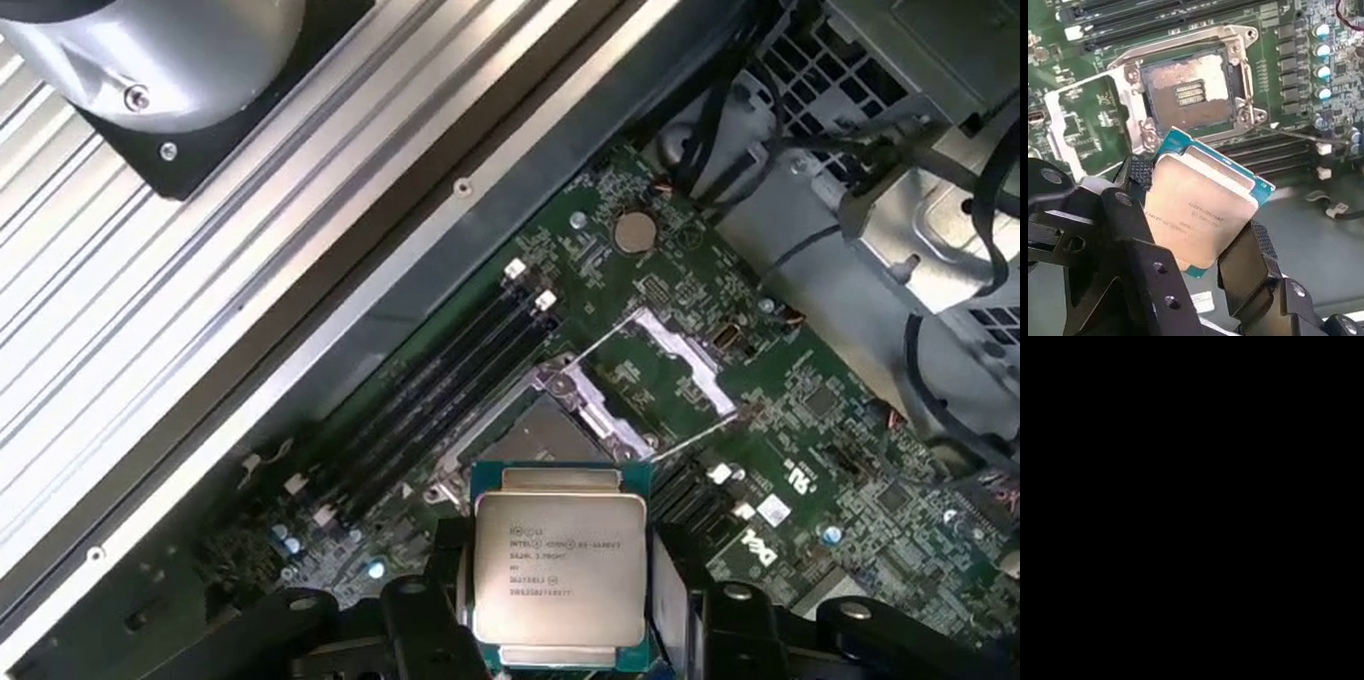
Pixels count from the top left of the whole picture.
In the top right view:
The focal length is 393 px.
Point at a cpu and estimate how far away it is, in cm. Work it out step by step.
Location: (1199, 209)
Endpoints: (1151, 181), (1237, 233)
Size in pixels = √((1237 - 1151)² + (233 - 181)²) = 100 px
Actual size ≈ 3.8 cm
Depth = focal length · actual size / size in pixels = 393 · 3.8 / 100 = 14.9 cm
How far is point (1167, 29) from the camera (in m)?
0.25
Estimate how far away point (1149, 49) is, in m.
0.26
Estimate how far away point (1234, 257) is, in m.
0.15
